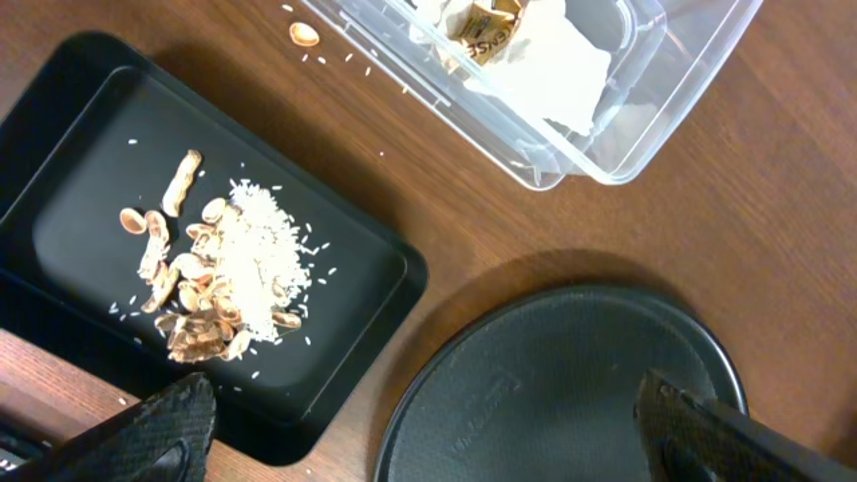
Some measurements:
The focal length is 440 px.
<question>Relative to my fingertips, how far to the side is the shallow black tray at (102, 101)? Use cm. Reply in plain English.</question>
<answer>About 22.4cm to the left, I think.</answer>
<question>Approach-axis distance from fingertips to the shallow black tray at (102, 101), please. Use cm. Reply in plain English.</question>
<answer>About 23.5cm.</answer>
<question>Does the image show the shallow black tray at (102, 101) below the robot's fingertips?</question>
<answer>No.</answer>
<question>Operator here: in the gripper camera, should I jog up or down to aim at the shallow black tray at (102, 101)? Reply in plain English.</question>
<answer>Up, toward the shallow black tray at (102, 101).</answer>
